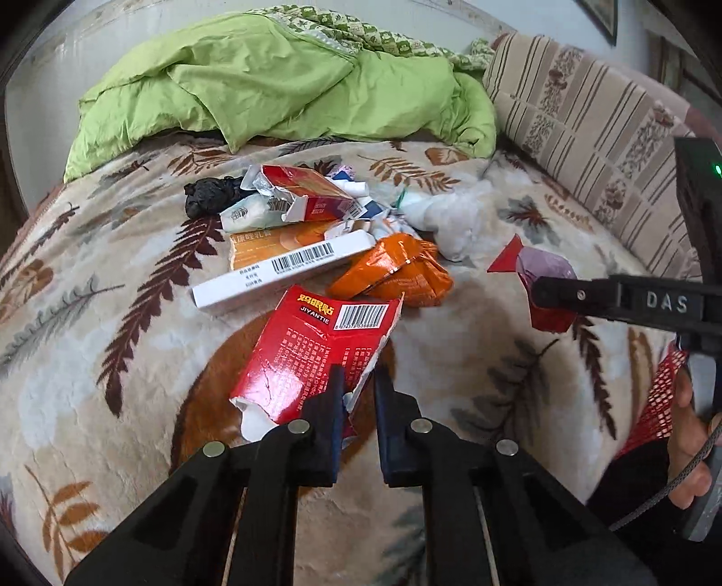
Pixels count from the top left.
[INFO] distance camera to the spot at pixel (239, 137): 389 mm.
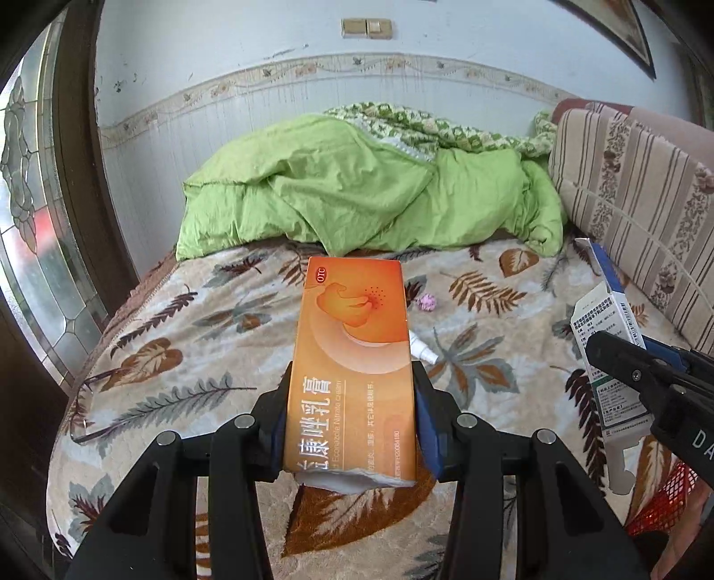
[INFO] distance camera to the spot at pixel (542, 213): 582 mm.
